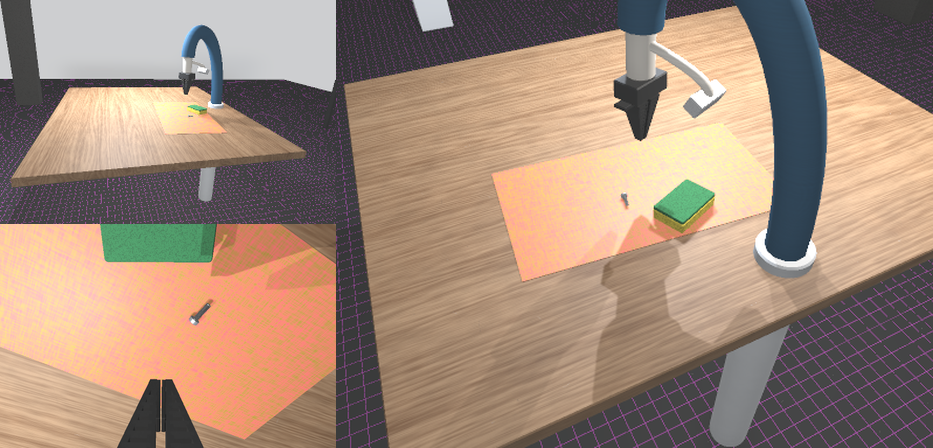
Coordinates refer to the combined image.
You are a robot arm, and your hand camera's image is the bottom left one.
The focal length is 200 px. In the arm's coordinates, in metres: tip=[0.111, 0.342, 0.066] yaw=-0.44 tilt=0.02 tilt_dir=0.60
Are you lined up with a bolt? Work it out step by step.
Bolt: pixel (199, 314)
Where the gripper would land: (161, 313)
Offset right in the image: about 0.040 m
Offset up in the image: about 0.004 m
Image right, in the arm's axes = (cos(yaw), sin(yaw)) = (cos(-0.44), sin(-0.44)) = (0.905, -0.426)
Image up, in the arm's axes = (-sin(yaw), cos(yaw)) = (0.426, 0.905)
Move = offset right * image right + offset up * image up = 0.040 * (0.905, -0.426) + 0.004 * (0.426, 0.905) = (0.038, -0.013) m
Target = tip + move = (0.111, 0.342) + (0.038, -0.013) = (0.149, 0.329) m
Distance to move = sqrt(0.038^2 + (-0.013)^2) = 0.040 m
Lined up (within 0.02 m)? 0.040 >= 0.02, so no
